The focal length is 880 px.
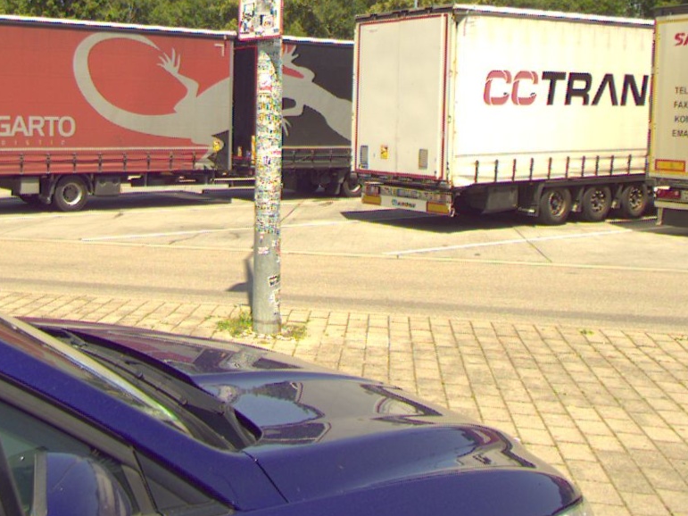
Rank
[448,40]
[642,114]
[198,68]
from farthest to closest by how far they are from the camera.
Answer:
[198,68]
[642,114]
[448,40]

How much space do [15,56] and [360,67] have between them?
23.2ft

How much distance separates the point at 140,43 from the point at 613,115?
10.1 m

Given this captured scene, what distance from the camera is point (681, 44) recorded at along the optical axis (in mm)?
17166

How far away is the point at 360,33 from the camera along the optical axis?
1769 centimetres

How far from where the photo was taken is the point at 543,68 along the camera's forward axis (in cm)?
1811

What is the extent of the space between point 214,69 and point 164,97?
148 centimetres

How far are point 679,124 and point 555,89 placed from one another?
7.45ft

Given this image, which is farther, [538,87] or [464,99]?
[538,87]

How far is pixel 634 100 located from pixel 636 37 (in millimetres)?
1274

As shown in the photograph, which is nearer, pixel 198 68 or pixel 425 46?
pixel 425 46

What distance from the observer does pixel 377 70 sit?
1749 centimetres

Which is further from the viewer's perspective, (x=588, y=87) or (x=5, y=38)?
(x=588, y=87)

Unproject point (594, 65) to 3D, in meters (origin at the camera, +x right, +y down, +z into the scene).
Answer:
(4.97, -3.81, 19.15)

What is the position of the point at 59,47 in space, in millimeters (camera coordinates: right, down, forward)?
(-5989, -4255, 17643)

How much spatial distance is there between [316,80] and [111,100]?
5.90m

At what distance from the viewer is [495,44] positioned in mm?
17077

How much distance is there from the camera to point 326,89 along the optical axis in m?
22.9

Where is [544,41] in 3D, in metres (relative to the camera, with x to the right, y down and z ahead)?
(3.79, -4.08, 17.98)

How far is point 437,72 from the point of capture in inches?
631

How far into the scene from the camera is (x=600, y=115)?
1944 centimetres

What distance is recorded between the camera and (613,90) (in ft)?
64.7

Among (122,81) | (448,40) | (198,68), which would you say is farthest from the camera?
(198,68)
